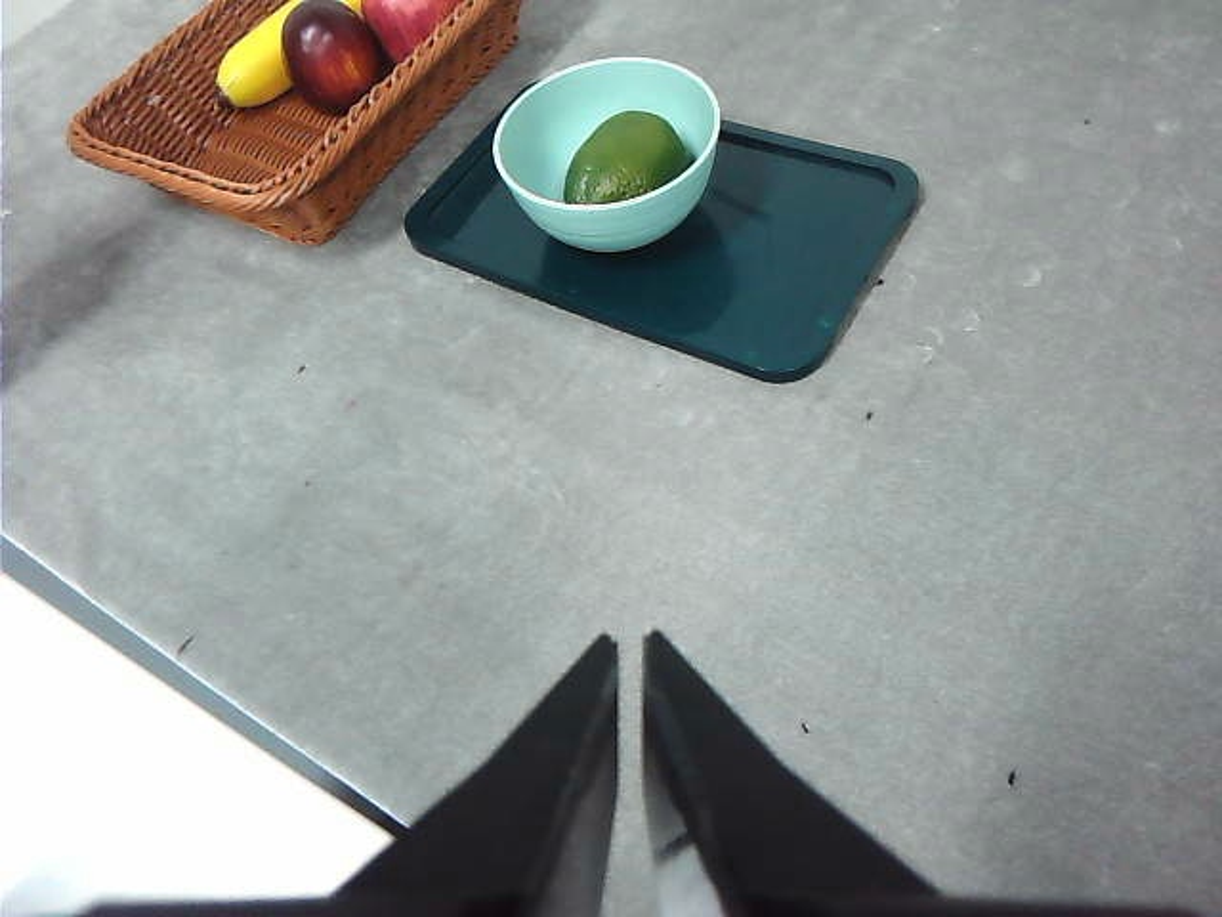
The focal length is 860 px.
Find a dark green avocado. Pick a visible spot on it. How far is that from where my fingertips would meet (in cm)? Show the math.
Where the fingertips would meet: pixel (633, 662), depth ≈ 12.3 cm
Dark green avocado: pixel (625, 157), depth ≈ 44.6 cm
Ahead = object depth - fingertip depth = 44.6 - 12.3 = 32.3 cm
Right of the fingertips ≈ -0.2 cm
Down from the fingertips ≈ -18.4 cm
Straight-line distance = √(ahead² + right² + down²) = √(32.3² + (-0.2)² + (-18.4)²) = 37.2 cm
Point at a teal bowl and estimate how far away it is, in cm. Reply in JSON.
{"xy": [608, 213], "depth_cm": 42.6}
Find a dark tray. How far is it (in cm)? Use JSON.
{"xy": [802, 251], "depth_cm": 46.4}
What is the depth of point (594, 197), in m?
0.443
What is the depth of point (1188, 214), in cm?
44.5
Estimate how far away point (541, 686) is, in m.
0.358
